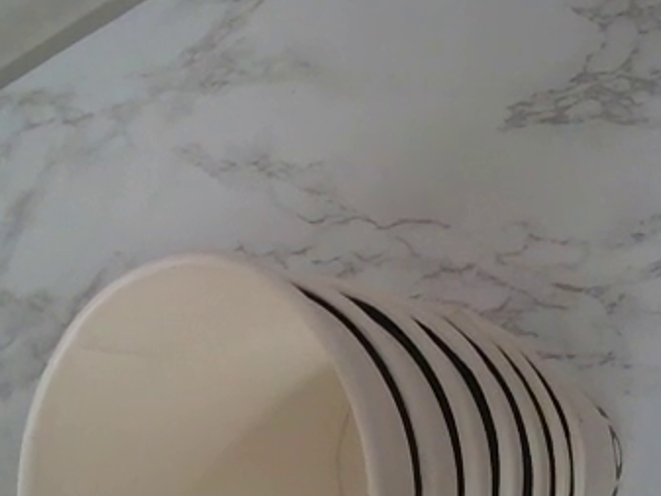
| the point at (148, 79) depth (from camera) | 48.6 cm |
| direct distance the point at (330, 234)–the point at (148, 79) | 18.0 cm |
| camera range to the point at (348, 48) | 40.5 cm |
